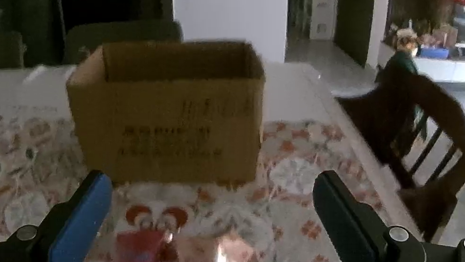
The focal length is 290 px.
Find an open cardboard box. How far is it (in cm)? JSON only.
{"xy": [167, 117], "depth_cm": 32.0}
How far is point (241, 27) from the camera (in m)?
1.50
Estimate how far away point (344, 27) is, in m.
3.10
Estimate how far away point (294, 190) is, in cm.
35.4
